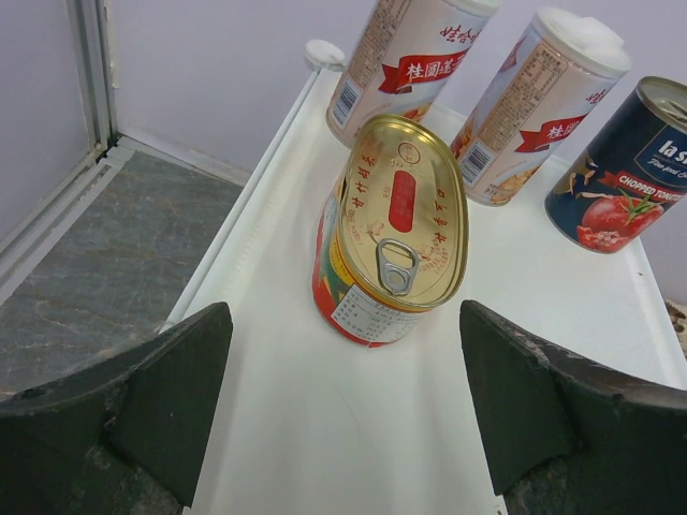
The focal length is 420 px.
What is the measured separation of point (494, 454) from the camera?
114 millimetres

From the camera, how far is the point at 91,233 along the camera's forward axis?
1.736 ft

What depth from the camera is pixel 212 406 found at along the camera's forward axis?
0.419 ft

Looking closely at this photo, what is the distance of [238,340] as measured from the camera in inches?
7.28

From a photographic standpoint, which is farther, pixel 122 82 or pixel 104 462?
pixel 122 82

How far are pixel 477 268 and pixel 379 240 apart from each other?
0.331 feet

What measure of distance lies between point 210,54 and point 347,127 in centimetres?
35.1

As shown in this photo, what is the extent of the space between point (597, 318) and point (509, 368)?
0.216m

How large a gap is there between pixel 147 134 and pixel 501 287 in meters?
0.604

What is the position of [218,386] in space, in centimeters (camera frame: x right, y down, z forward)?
(-4.2, 4.2, 13.4)

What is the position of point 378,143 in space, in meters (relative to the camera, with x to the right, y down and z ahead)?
(0.017, -0.067, 0.248)

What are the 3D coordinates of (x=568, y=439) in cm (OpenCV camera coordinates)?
(4.0, 3.3, 7.5)

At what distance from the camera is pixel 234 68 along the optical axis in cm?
54.6

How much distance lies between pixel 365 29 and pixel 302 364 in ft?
0.665

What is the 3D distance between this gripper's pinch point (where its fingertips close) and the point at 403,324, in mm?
51

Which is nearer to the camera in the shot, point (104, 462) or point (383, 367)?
point (104, 462)

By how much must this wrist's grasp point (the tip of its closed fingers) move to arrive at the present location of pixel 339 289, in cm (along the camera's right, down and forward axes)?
(-0.2, -0.5, 4.1)

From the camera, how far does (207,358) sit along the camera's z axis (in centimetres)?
12.3

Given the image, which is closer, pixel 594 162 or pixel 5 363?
pixel 594 162

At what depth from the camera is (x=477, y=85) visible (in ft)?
1.644

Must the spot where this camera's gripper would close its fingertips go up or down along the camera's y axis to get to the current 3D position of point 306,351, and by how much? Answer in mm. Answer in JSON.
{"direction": "down", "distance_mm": 25}

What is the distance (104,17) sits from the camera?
0.526 meters

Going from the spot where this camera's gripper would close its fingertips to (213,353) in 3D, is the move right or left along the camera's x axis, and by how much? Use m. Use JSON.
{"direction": "left", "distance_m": 0.040}

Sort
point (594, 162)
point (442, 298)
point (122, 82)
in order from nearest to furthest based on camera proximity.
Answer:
point (442, 298)
point (594, 162)
point (122, 82)

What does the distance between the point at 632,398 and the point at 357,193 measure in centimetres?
16.3

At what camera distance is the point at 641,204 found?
287 mm

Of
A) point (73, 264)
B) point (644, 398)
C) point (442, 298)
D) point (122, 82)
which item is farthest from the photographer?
point (122, 82)
